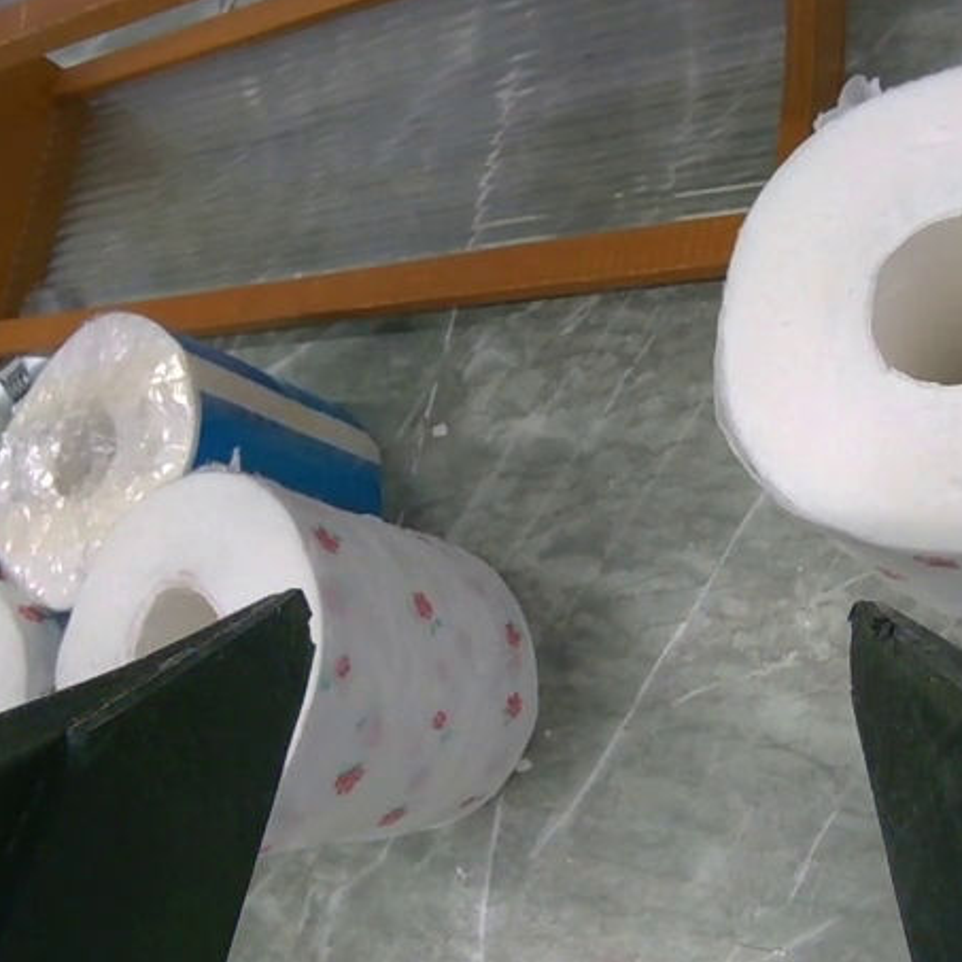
Would telling the robot to swing its gripper leftward in the camera frame send it away from it or toward it, with respect to the blue-wrapped paper towel roll?
toward it

Which vertical edge of the picture, left or right, is furthest from the blue-wrapped paper towel roll?
right

